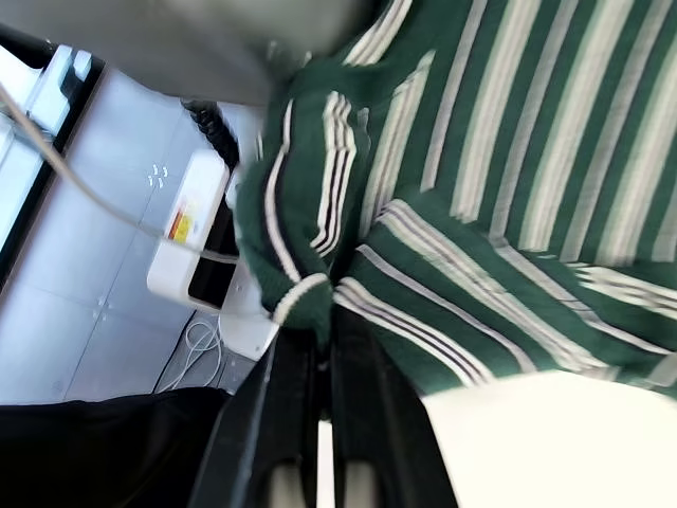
Of the cloth at column 308, row 265 and the spot at column 581, row 185, the lower depth value goes to the cloth at column 308, row 265.
The camera's distance to the spot at column 569, row 180 comes out to 6.1 in.
In this image, the depth of the spot at column 514, row 218 is roughly 6.1 in.
By my estimate, the spot at column 666, row 341 is 5.4 in from the camera.
The estimated depth of the spot at column 298, row 397 from the camera is 2.4 in.
In the comparison between the spot at column 235, row 412 and the spot at column 187, row 366, the closer to the camera is the spot at column 235, row 412.
A string stretched from the spot at column 569, row 180 to the cloth at column 308, row 265 would measure 5.7 in.
